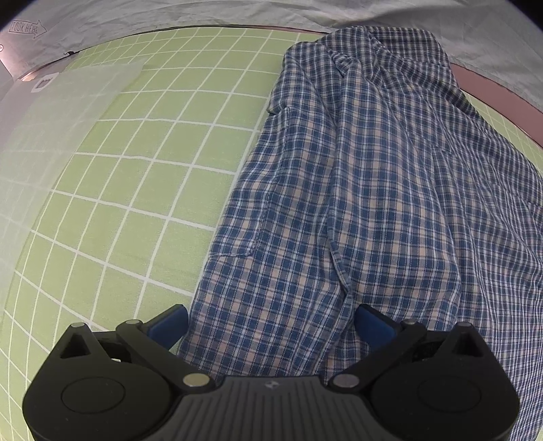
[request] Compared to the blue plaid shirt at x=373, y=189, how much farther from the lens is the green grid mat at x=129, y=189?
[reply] 0.033 m.
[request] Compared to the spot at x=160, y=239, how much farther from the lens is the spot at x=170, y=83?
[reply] 0.052 m.
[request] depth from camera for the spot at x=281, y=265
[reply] 0.144 m.
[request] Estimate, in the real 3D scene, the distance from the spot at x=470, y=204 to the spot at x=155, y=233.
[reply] 0.252 m.
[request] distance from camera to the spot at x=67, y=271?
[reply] 0.156 m.
